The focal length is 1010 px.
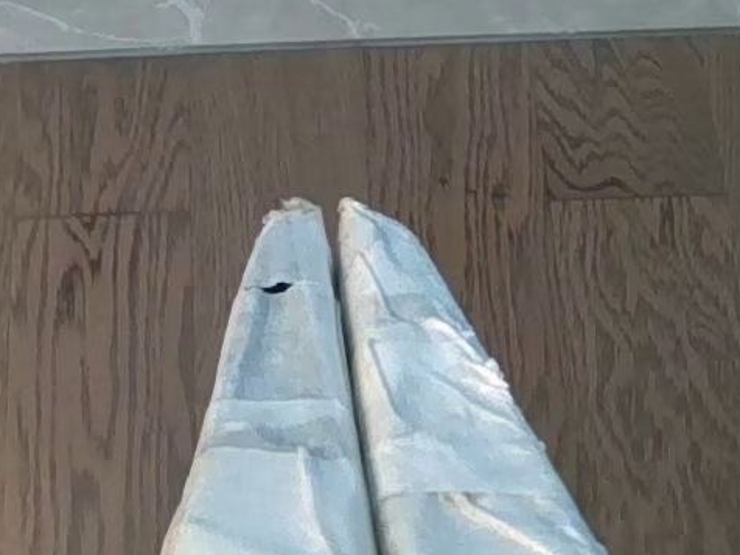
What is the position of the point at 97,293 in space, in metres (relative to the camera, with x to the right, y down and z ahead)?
(-0.199, 0.012, 0.714)

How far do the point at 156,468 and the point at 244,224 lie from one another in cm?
18.5

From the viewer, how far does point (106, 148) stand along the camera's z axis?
0.748 meters

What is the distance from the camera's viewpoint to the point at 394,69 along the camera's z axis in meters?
0.793

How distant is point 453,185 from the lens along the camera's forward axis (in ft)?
2.526

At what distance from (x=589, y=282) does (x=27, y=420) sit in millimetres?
415

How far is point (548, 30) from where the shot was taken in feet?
2.677

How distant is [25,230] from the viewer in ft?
2.370

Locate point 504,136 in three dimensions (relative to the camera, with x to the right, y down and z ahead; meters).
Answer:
(0.098, -0.106, 0.786)

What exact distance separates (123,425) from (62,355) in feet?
0.220

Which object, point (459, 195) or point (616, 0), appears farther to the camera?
point (616, 0)

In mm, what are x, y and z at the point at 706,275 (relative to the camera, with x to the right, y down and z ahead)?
(239, -1, 769)

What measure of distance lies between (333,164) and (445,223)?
0.094 metres

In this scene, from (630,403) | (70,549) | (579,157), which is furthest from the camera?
(579,157)

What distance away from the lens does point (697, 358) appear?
2.463 feet

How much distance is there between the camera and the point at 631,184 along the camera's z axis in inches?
30.90

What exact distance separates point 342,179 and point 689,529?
0.342m

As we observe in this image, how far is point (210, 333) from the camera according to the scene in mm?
707

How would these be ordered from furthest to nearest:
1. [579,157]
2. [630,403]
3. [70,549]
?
1. [579,157]
2. [630,403]
3. [70,549]

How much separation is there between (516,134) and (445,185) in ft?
0.230

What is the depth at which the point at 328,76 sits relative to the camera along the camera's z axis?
78.5cm
